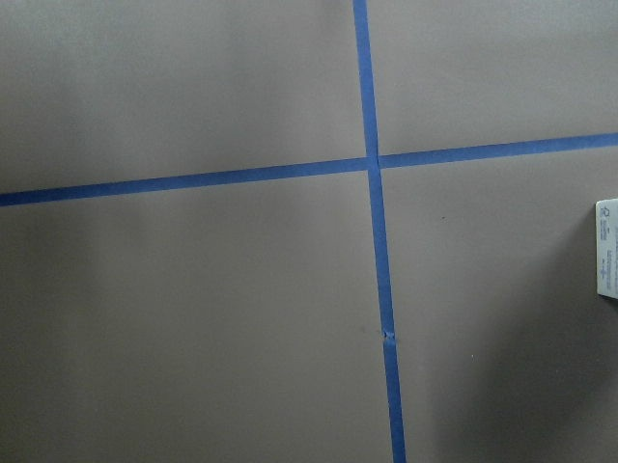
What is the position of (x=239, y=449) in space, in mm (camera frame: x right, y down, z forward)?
(-54, 169, 352)

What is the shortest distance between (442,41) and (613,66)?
127 mm

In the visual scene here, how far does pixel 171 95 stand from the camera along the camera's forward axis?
0.344 m

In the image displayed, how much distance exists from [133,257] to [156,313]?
48mm

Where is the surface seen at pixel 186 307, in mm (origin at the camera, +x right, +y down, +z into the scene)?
(-95, 57, 350)

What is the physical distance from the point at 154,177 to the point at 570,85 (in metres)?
0.321

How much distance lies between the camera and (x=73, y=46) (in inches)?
13.61

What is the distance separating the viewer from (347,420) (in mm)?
348

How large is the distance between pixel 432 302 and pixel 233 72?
0.759 ft

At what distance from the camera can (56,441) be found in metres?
0.357

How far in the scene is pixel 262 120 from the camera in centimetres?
34.2

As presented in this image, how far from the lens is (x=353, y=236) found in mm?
343

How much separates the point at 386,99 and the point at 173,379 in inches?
10.69

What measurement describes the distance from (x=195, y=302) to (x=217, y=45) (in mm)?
198

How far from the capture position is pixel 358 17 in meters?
0.336

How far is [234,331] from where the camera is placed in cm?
34.9

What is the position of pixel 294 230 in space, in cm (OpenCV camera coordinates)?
(-1.2, -0.3, 34.4)

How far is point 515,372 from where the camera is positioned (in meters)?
0.342
